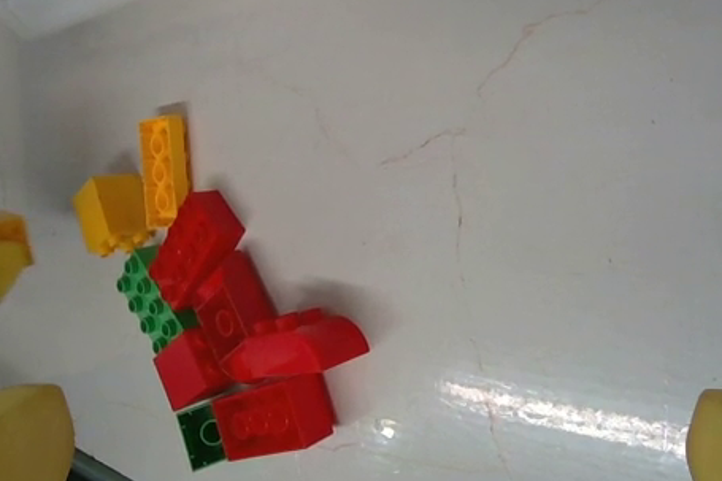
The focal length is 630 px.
how far r the fingers from the yellow plastic brick at (164, 135)
=> roughly 11.6 inches
How far away from the viewer does the green brick at (200, 429) sit?
=> roughly 13.0 inches
Would the gripper still be short of the red lego at (284, 416) after advancing 3 inches in the direction it points? Write 1 for yes and 0 for no.
=> 1
From the wrist cam's point of view, where is the green brick at (200, 429) relative to the gripper's aim, horizontally and vertically?
=> left: 3.7 inches, down: 7.4 inches
Where is the red lego at (284, 416) left-right relative to the gripper fingers, and how far?
=> left: 1.7 inches
